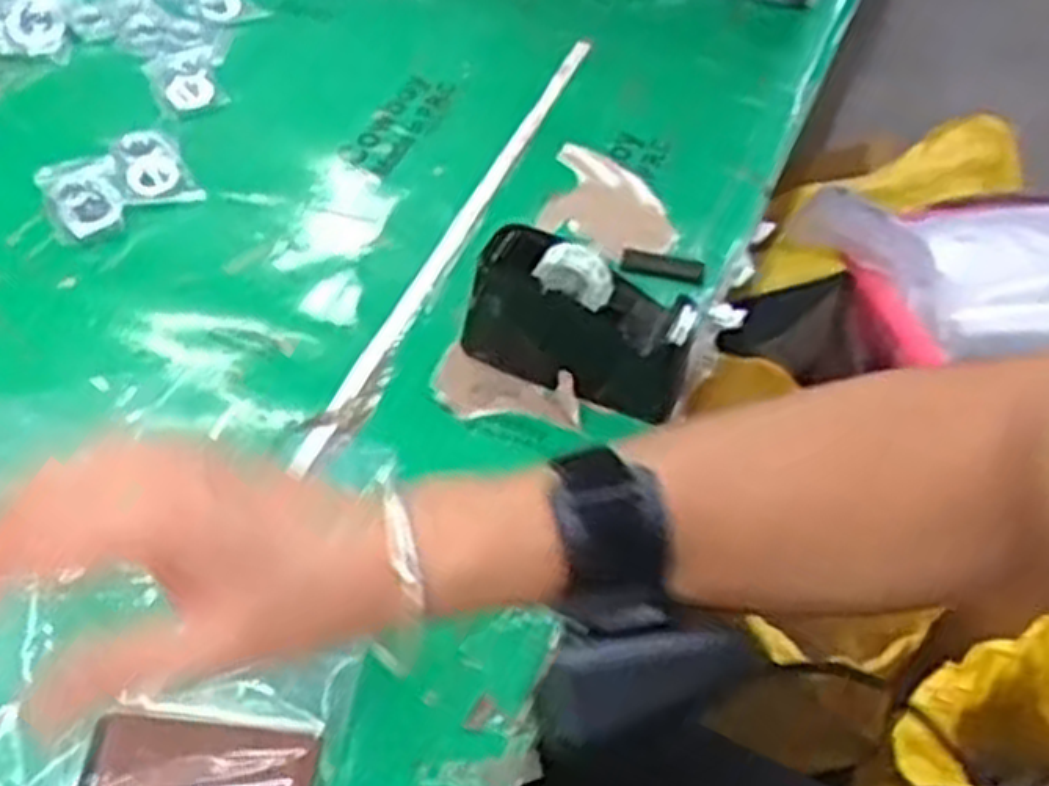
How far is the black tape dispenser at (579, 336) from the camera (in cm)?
60.5
